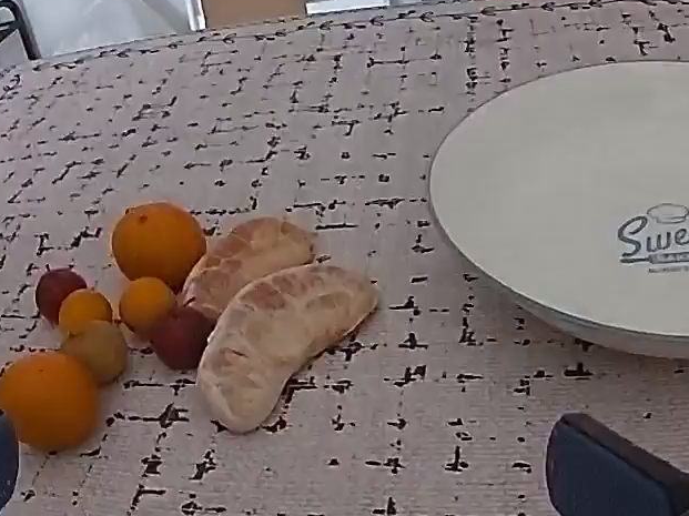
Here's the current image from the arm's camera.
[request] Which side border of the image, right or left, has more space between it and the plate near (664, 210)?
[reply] left
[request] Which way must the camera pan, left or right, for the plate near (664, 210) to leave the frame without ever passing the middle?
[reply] left
